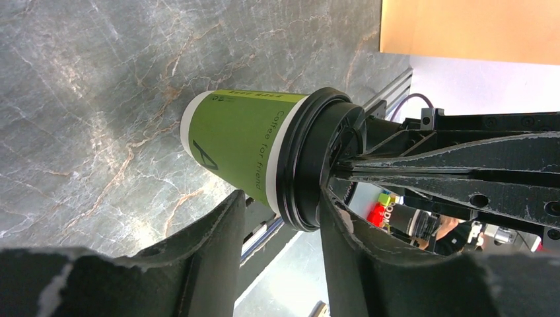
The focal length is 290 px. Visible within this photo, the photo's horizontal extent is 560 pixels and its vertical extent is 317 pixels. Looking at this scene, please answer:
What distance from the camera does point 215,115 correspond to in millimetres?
190

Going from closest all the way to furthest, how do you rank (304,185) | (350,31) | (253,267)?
(304,185) → (253,267) → (350,31)

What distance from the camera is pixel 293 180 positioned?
0.149 meters

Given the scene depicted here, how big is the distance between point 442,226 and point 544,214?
2.243 feet

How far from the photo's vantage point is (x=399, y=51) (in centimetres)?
48.3

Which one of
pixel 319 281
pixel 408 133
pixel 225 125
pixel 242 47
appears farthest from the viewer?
pixel 319 281

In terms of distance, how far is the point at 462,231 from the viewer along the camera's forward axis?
30.78 inches

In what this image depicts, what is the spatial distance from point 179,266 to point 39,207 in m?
0.151

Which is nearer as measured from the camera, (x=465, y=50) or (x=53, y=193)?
(x=53, y=193)

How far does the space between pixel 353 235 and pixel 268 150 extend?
0.263 feet

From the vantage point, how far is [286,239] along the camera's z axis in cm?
40.3

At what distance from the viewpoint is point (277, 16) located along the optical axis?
267mm

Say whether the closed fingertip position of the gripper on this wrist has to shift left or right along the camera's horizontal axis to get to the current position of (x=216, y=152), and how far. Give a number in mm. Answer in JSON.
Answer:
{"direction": "left", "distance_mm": 43}

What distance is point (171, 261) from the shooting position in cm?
6.1

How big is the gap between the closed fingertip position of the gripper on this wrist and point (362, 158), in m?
0.063

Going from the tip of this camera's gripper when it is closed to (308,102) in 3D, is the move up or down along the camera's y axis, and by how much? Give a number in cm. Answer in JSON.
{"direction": "up", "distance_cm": 4.9}

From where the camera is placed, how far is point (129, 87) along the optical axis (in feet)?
0.584

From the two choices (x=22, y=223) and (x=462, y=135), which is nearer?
(x=22, y=223)

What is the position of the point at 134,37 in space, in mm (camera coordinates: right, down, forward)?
(-91, -74, 172)

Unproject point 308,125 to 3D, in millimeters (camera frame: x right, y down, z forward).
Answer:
(13, -18, 149)

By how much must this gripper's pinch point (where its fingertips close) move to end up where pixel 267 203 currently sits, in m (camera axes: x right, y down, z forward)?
(-0.008, 0.007, 0.019)

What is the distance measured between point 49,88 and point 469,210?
259 mm

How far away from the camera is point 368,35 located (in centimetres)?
44.8

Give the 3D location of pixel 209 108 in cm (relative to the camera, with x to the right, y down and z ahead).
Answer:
(-5.2, -3.5, 19.7)

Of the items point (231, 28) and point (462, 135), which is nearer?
point (462, 135)

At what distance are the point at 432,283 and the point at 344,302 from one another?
5.3cm

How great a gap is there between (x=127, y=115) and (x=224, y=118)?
0.062m
